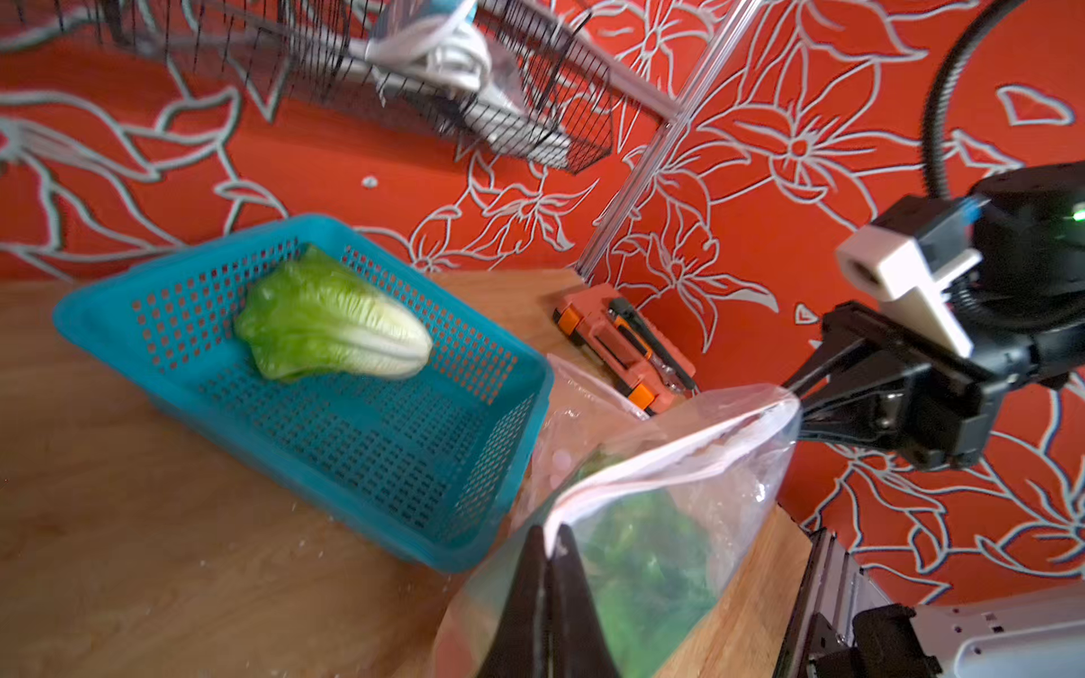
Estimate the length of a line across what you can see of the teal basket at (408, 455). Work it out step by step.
Physical span ≈ 35.3 cm
Edges: (161, 258), (518, 487)
Apparent span = √((518 - 161)² + (487 - 258)²) = 424 px
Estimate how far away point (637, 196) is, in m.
0.898
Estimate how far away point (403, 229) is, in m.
0.599
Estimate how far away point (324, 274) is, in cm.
40.8
